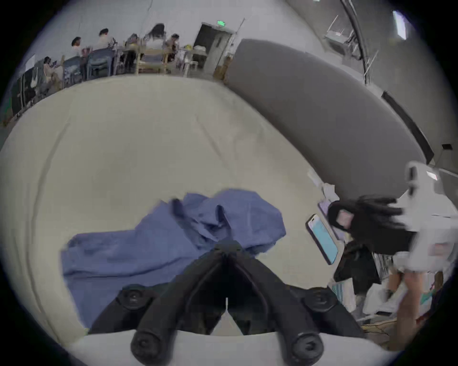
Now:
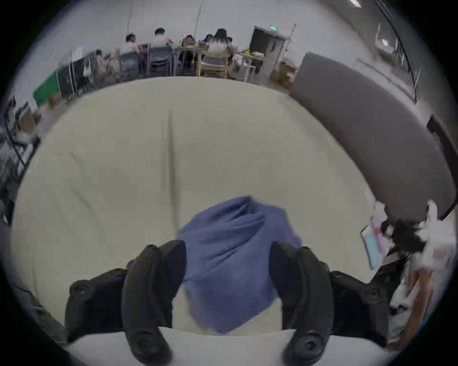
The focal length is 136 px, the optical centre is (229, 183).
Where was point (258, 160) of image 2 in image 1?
[148, 155]
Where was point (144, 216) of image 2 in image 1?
out of view
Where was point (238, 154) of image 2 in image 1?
[126, 151]
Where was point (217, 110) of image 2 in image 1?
[124, 106]
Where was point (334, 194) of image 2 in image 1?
[260, 183]
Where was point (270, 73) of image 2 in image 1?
[214, 69]
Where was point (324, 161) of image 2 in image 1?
[248, 146]
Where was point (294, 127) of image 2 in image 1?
[213, 113]
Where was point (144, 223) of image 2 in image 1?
out of view
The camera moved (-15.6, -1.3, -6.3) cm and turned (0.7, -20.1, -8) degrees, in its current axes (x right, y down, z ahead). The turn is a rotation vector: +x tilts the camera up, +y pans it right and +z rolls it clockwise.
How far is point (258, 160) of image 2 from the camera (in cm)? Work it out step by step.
Match in image 1: (148, 155)
Lens distortion: too large to triangulate
Depth by eye ≈ 38.4 cm
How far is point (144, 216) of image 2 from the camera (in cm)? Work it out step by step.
Match in image 1: out of view, so can't triangulate
Depth by eye ≈ 23.6 cm
